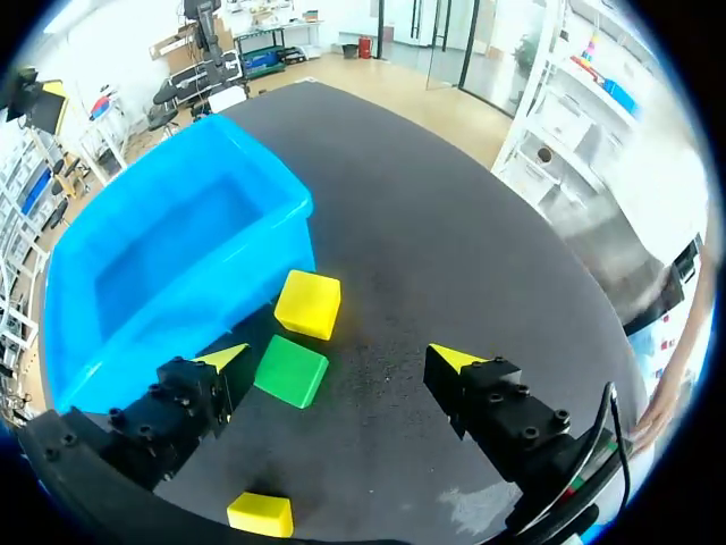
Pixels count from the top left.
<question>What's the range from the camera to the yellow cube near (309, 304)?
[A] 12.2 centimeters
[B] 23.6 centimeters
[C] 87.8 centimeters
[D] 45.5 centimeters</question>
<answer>[A]</answer>
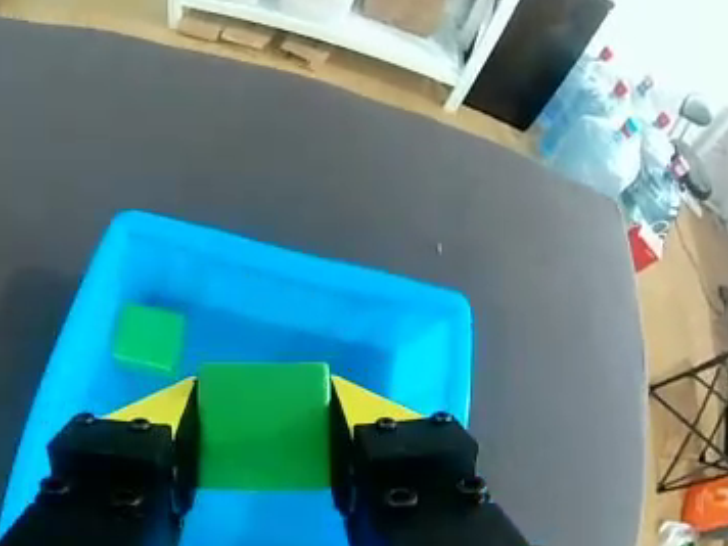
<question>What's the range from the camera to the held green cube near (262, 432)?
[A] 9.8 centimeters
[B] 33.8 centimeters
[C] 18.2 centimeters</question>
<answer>[A]</answer>
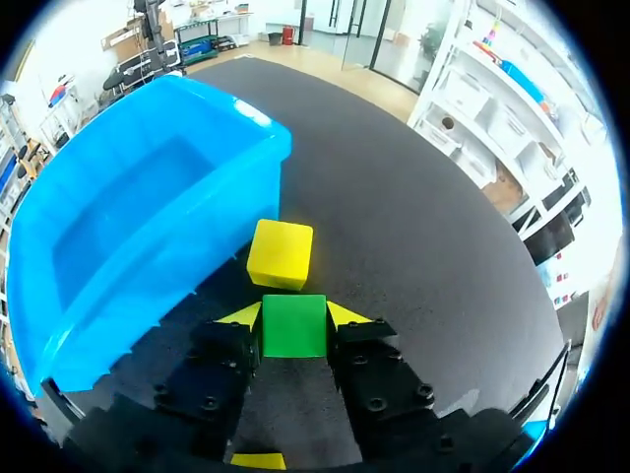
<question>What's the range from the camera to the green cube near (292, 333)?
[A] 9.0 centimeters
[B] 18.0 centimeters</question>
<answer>[A]</answer>
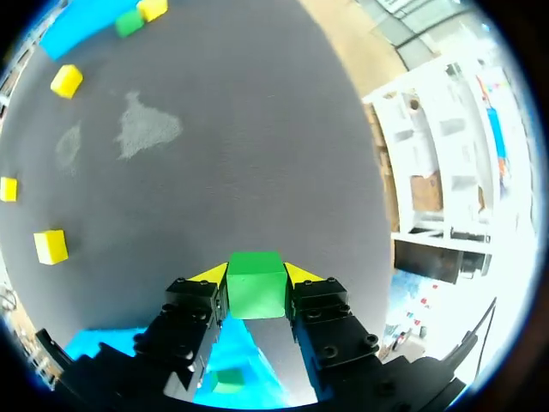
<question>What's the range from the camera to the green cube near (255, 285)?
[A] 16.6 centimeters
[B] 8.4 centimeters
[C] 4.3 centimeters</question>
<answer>[B]</answer>
